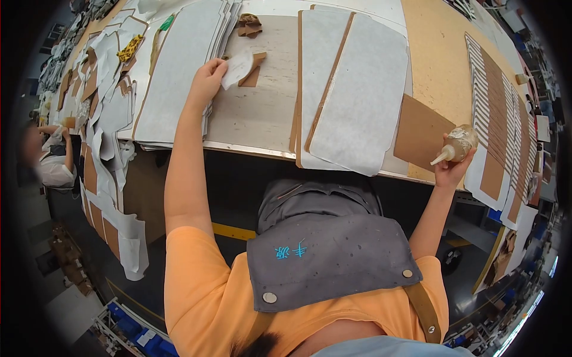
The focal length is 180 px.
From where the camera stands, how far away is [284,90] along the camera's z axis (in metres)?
0.373

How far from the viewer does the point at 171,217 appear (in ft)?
0.833

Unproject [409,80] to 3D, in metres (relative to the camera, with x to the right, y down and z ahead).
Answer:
(0.300, -0.231, 0.347)

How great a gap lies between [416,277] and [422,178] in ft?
0.937

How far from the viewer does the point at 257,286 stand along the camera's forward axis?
16.6 cm

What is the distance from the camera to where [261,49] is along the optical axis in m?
0.361

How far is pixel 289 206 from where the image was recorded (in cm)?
39.1

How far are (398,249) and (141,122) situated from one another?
598 millimetres

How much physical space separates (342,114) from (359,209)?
21.2 centimetres

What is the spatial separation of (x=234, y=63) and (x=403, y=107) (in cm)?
38.5

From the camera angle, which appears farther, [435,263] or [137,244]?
[137,244]

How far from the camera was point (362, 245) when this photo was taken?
0.228 metres

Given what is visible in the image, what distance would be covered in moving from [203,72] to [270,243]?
12.13 inches

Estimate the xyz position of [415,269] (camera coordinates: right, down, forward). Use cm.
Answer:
(17.1, 13.3, 18.2)

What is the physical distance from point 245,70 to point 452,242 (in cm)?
155.2

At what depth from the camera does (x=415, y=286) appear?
0.548ft

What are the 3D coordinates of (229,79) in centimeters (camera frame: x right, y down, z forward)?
(-11.3, -17.3, 29.4)

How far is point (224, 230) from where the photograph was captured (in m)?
1.580

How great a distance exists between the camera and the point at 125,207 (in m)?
0.469
